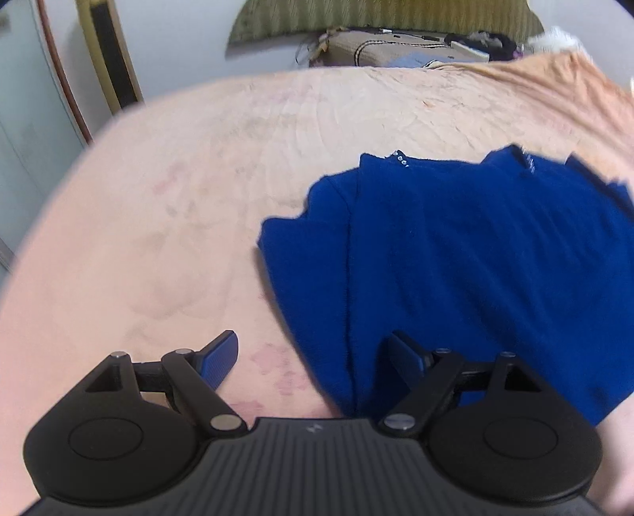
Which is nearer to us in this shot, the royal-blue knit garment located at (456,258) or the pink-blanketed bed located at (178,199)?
royal-blue knit garment

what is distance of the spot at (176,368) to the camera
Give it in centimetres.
8.5

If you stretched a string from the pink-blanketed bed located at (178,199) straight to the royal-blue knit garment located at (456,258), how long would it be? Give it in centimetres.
24.8

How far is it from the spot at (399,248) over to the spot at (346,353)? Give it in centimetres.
8.2

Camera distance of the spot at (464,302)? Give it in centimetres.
16.6

